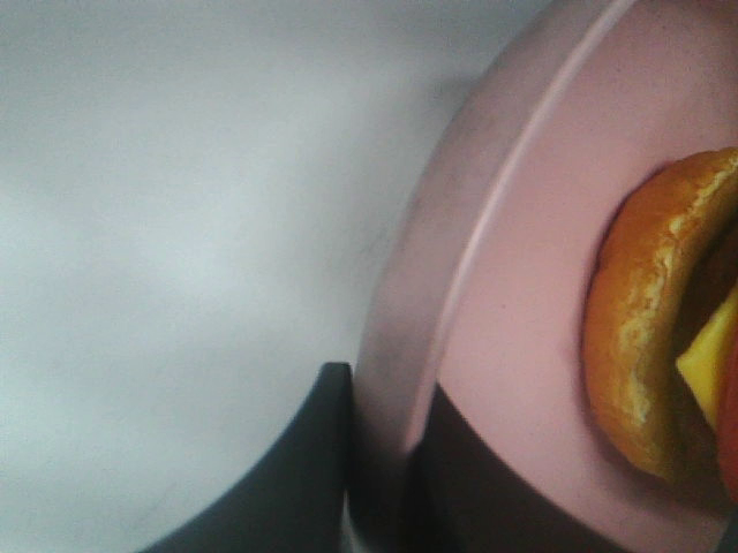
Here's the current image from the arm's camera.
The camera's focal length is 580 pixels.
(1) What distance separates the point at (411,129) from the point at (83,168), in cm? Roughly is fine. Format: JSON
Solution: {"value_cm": 12}
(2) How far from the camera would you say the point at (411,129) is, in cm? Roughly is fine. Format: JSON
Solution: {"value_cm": 23}
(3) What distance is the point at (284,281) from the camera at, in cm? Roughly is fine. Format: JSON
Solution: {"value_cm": 22}
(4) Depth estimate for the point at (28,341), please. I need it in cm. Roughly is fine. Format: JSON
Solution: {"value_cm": 18}
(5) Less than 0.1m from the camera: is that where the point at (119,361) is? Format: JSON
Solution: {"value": false}
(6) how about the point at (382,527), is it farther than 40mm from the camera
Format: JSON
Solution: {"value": true}
